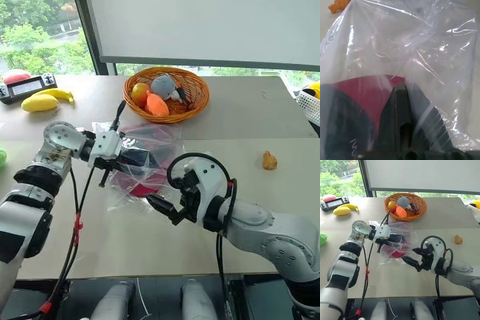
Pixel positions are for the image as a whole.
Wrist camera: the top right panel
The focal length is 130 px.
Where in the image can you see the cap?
(371, 90)

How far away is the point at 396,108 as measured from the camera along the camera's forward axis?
6.8 cm

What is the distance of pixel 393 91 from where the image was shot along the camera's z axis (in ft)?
0.264

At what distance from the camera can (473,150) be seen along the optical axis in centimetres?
5.3

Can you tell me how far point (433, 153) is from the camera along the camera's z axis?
0.164 ft
